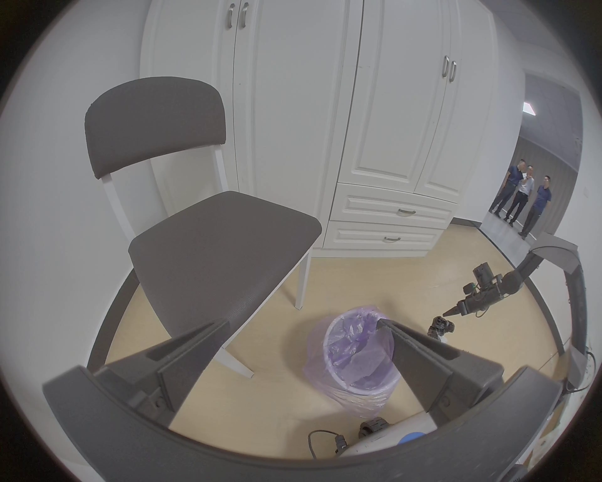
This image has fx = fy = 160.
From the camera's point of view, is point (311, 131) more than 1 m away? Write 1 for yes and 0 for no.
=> 0
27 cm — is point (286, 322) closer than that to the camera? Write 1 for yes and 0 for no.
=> 0
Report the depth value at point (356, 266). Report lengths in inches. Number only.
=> 35
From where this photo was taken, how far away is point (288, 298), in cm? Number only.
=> 71
